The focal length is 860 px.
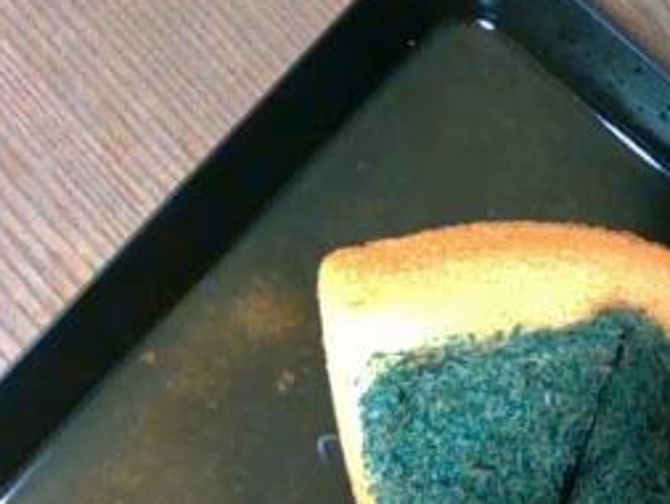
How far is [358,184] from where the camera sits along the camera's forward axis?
0.27 meters

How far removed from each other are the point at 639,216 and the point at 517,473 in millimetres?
207

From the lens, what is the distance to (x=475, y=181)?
0.877 feet

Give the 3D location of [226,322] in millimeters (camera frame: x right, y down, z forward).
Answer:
(-31, 22, 270)

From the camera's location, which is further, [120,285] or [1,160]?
[1,160]

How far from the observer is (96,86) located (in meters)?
0.29

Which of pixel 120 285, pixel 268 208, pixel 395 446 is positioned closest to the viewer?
pixel 395 446

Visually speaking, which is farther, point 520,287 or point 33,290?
point 33,290

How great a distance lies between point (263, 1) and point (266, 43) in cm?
1.4

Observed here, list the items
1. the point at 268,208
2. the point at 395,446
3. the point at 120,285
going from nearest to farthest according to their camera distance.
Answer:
the point at 395,446 < the point at 120,285 < the point at 268,208

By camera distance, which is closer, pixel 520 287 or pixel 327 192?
pixel 520 287

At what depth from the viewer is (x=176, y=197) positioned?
0.797 feet

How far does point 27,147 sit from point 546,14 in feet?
0.54

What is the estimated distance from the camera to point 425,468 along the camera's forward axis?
6.9 centimetres

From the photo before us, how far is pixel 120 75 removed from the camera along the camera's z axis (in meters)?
0.29

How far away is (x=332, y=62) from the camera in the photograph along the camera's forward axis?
0.25 metres

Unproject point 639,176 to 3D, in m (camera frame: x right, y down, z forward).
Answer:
(0.095, -0.024, 0.260)

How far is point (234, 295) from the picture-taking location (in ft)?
0.89

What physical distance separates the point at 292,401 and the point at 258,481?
2.5 centimetres

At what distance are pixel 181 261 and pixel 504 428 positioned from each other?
20.2 cm

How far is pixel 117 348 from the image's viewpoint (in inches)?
10.53

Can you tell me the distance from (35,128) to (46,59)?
22 mm

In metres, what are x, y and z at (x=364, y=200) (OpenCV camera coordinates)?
(0.010, -0.015, 0.271)
